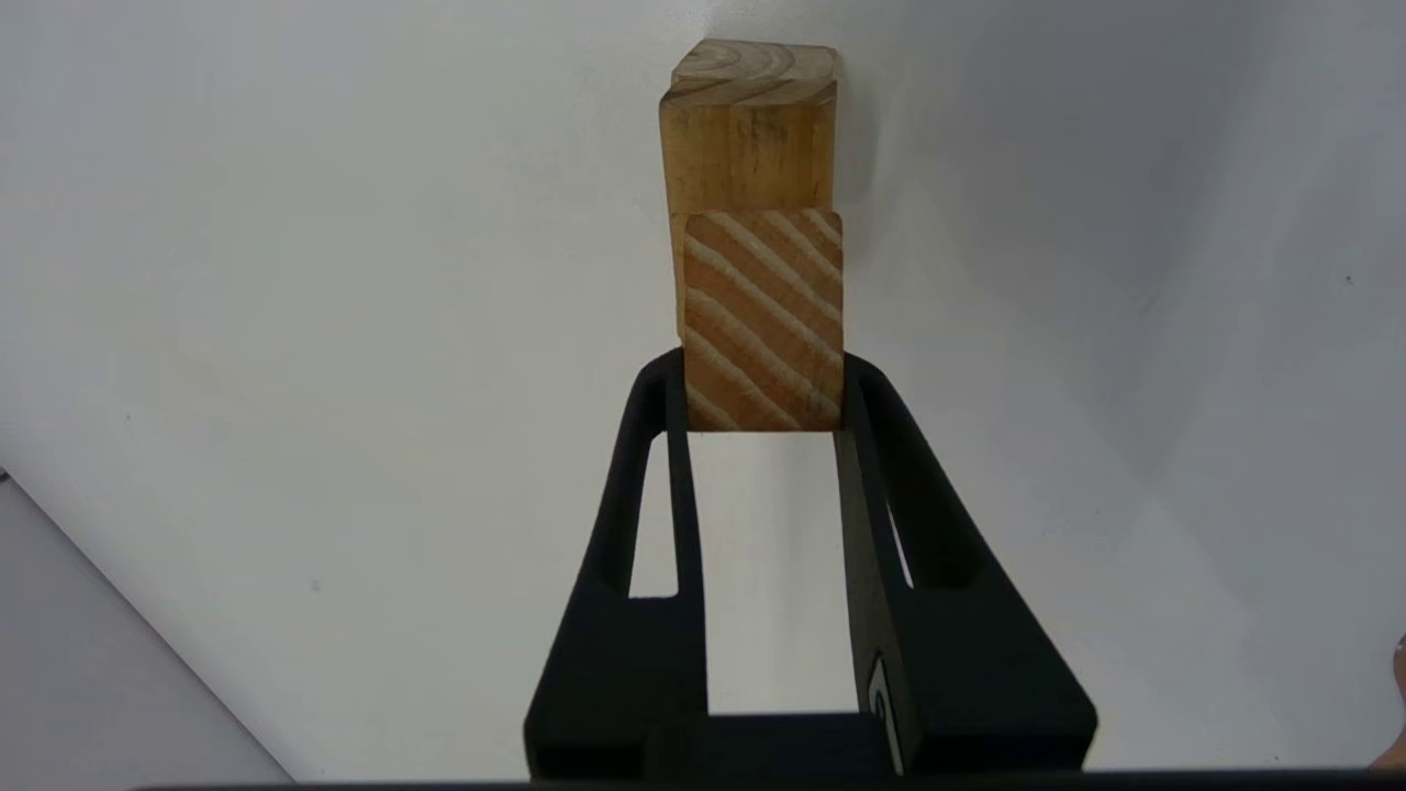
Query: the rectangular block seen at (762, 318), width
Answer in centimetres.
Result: 2.4 centimetres
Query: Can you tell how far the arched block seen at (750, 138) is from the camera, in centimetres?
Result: 10.2 centimetres
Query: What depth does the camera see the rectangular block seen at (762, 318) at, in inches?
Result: 4.1 inches
